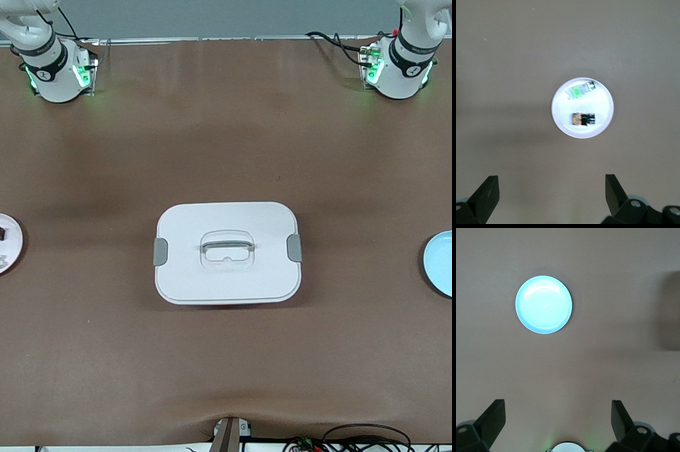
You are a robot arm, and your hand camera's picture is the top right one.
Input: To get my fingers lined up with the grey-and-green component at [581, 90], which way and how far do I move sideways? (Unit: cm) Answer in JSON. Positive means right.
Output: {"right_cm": 6.6}
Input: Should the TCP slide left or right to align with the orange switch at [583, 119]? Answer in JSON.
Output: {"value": "right"}
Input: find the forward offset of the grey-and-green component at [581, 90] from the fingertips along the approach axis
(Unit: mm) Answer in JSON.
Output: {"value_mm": 368}
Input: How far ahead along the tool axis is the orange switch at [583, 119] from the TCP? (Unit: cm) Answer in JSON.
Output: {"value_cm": 37.8}
